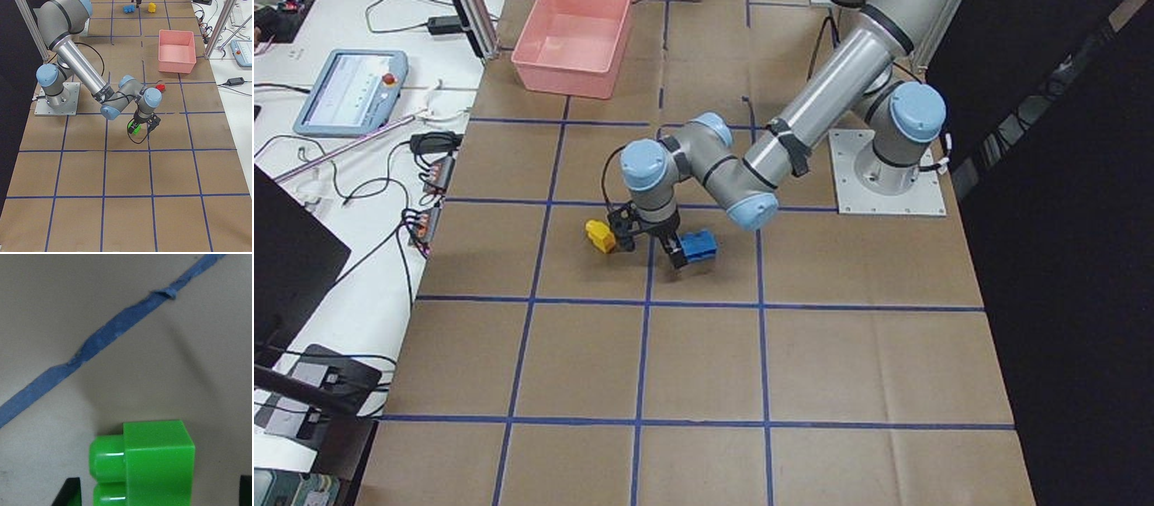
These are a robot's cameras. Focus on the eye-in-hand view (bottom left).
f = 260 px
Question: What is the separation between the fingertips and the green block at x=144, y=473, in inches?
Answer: Close to 1.0in.

